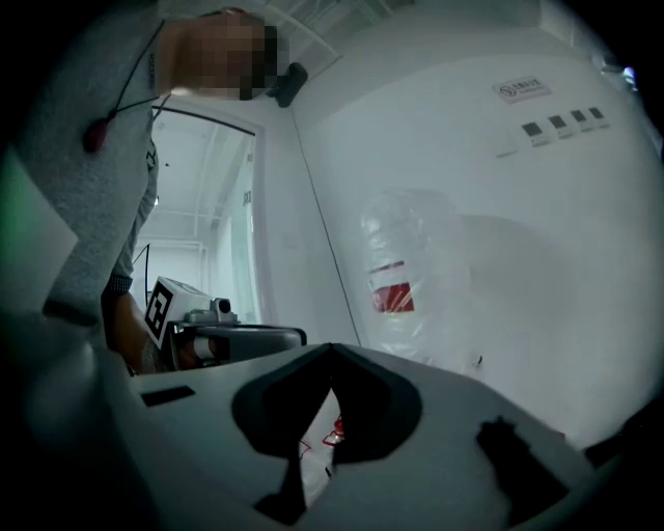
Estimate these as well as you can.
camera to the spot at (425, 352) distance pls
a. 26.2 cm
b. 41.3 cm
a.
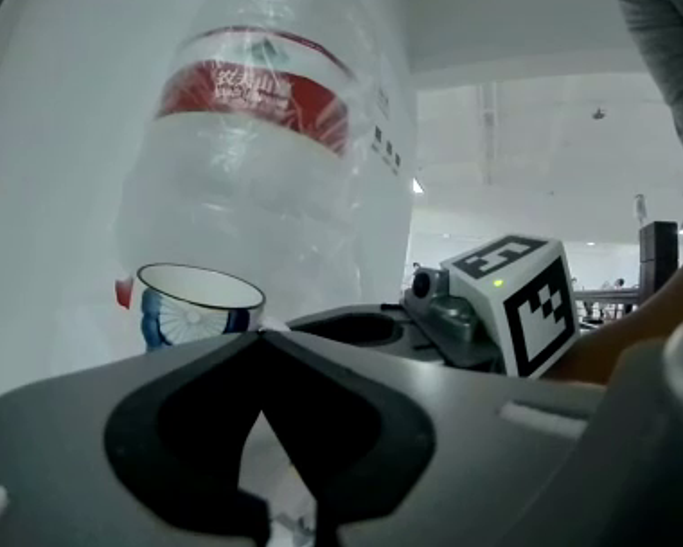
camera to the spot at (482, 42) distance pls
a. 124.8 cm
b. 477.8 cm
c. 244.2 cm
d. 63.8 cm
a.
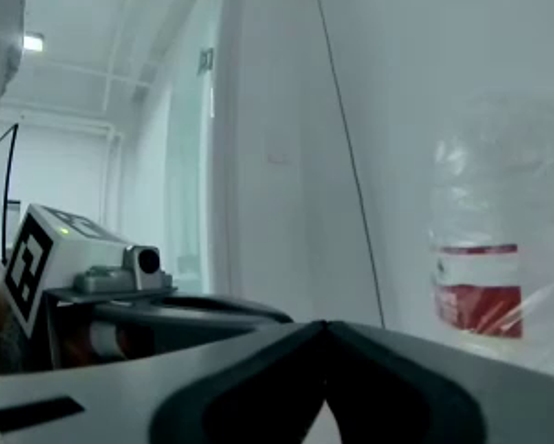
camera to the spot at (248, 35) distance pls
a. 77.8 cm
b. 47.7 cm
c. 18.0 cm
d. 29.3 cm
a.
